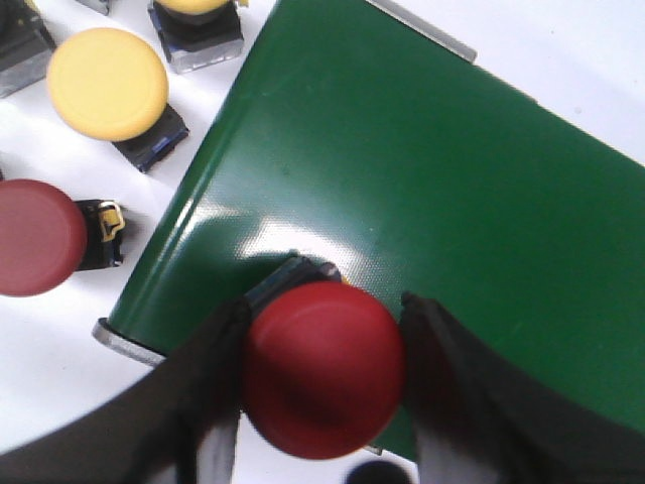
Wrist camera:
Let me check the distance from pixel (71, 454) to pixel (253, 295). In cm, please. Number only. 9.2
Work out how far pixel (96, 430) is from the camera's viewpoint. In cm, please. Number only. 6.6
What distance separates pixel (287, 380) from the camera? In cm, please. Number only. 11.0
